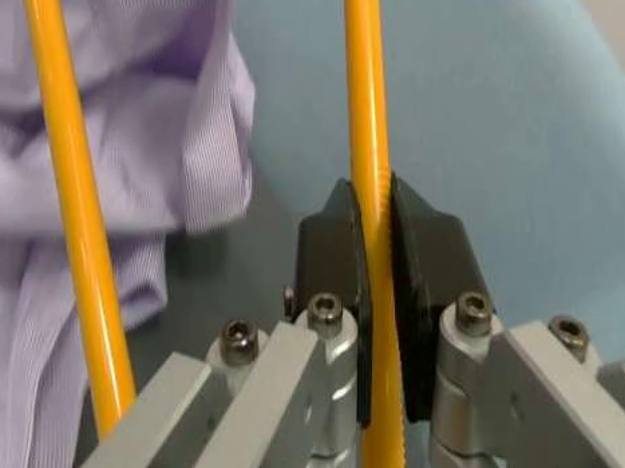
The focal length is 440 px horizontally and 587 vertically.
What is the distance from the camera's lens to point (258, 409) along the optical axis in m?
0.067

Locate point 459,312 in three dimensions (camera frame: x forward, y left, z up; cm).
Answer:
(8.8, -3.0, -1.2)

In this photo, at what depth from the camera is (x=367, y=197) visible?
125mm

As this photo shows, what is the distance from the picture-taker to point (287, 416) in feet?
0.222

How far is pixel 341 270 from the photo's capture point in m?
0.100

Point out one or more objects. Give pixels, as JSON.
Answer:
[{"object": "yellow hanger", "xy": [366, 91]}]

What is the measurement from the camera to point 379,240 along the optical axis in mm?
123

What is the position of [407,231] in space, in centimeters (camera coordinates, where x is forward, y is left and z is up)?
(11.0, -2.4, 0.0)

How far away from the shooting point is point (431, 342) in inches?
3.64

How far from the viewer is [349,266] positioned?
0.101 meters

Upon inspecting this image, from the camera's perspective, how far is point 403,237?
0.110m
